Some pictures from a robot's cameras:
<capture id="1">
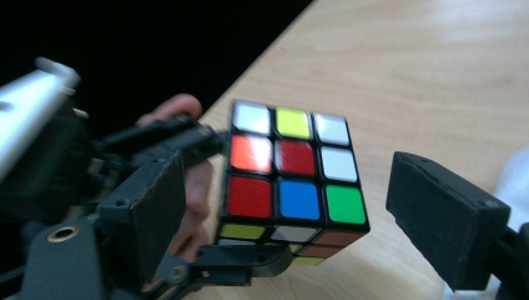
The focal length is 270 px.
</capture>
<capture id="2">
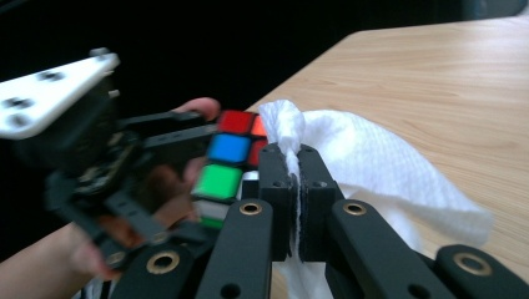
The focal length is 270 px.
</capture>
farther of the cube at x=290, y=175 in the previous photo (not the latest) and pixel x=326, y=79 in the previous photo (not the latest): Pixel x=326, y=79 in the previous photo (not the latest).
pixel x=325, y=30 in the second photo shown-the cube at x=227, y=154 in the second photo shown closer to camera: The cube at x=227, y=154 in the second photo shown.
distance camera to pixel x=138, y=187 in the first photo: 2.7 in.
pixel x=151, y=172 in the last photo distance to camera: 7.6 in.
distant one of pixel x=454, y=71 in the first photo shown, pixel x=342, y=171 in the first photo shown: Pixel x=454, y=71 in the first photo shown.
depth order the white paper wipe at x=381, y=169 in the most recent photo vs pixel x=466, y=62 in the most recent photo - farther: Pixel x=466, y=62 in the most recent photo.
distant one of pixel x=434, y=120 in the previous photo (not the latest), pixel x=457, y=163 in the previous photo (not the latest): Pixel x=434, y=120 in the previous photo (not the latest).
